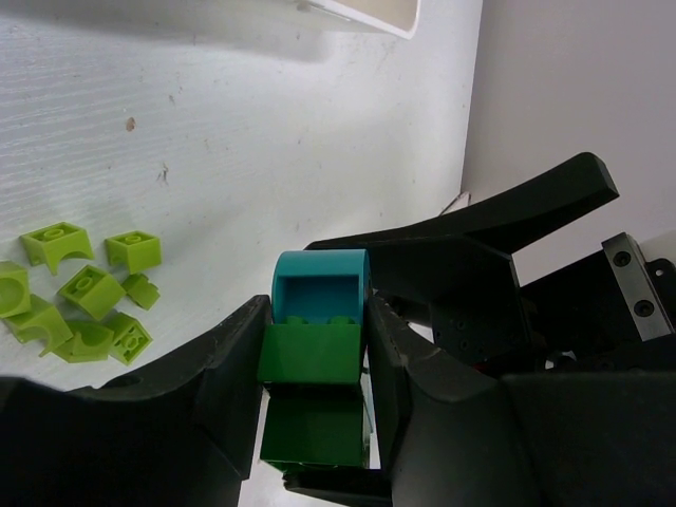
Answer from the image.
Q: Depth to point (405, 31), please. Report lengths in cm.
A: 24.8
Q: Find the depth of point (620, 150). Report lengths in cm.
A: 59.2
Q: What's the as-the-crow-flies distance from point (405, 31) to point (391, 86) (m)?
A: 0.130
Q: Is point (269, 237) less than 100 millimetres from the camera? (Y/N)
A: N
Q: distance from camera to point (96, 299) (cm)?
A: 16.4
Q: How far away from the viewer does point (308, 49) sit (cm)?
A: 26.3
